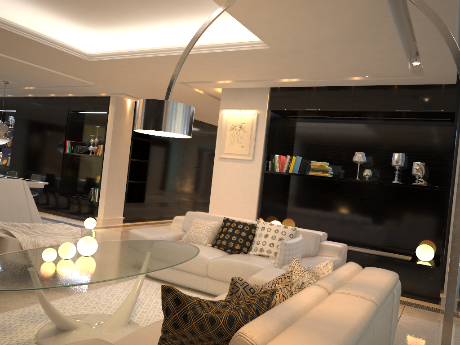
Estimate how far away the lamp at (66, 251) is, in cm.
277.8
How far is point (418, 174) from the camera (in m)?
5.208
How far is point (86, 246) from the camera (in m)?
2.857
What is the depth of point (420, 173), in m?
4.988
